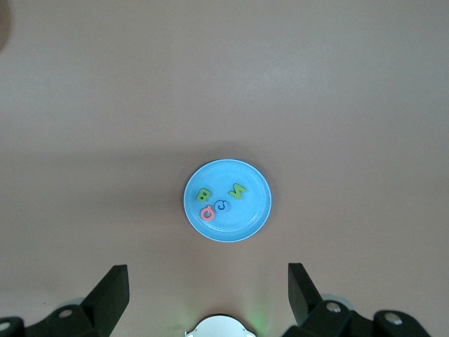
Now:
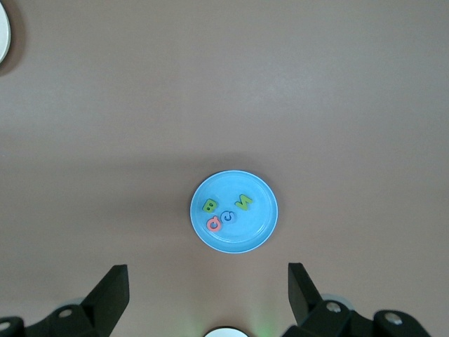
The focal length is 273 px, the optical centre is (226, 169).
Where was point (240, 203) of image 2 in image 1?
[234, 192]
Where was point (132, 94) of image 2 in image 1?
[123, 81]
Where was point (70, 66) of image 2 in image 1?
[59, 51]
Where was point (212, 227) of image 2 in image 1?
[205, 216]
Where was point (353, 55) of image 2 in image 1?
[348, 43]
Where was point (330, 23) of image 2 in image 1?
[325, 10]
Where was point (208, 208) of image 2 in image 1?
[202, 198]
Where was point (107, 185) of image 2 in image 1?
[99, 174]
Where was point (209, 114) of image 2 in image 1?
[203, 102]
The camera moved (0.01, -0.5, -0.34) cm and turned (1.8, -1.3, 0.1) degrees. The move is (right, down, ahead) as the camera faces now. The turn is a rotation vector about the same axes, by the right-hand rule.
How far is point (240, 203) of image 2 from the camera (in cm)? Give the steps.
Match in image 1: (234, 192)
Lens distortion: small
Without the rotation = (234, 192) rotated by (-1.8, 1.3, -0.1) degrees = (240, 201)
Parallax in y = 201 - 203 = -2 px, too small to triangulate
Estimated depth ≈ 62.6 cm
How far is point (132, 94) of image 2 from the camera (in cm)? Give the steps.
Match in image 1: (123, 81)
Lens distortion: small
Without the rotation = (123, 81) rotated by (-1.8, 1.3, -0.1) degrees = (131, 91)
Parallax in y = 91 - 94 = -3 px, too small to triangulate
Estimated depth ≈ 59.5 cm
